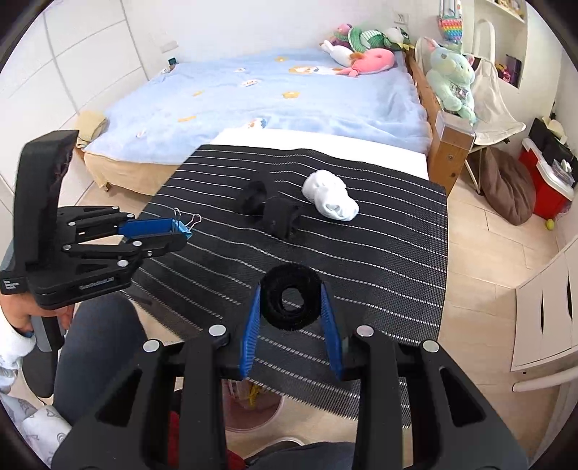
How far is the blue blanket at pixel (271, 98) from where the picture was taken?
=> 66.9 centimeters from the camera.
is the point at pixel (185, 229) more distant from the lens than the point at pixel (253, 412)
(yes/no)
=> no
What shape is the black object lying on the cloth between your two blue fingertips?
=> A ring with a hole in the middle
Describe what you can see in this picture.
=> A table covered with a black striped cloth holds a few black items and a white crumpled one, with a blue-covered bed and soft toys behind it and a person's hand holding another gripper on the left.
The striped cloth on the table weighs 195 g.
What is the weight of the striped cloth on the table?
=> 195 g
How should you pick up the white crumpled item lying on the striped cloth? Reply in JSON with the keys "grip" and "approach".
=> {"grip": "gentle pinch around its middle", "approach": "from above, avoiding the black items beside it"}
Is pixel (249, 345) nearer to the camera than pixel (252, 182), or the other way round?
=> It looks like pixel (249, 345) is nearer.
